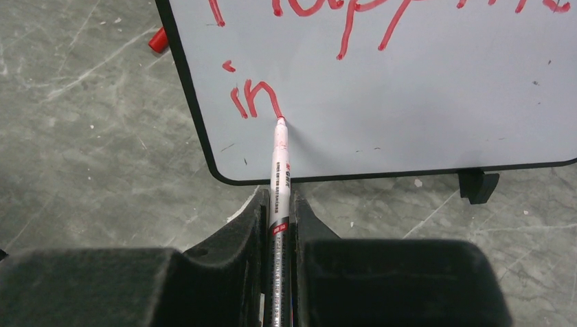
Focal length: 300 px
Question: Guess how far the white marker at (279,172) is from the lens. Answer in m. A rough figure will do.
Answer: It's 0.15 meters away.

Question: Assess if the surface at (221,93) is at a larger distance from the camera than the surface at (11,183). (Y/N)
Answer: N

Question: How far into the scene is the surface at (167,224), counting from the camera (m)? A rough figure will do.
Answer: Approximately 0.25 meters.

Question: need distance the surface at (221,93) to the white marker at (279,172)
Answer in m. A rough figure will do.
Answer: Approximately 0.06 meters.

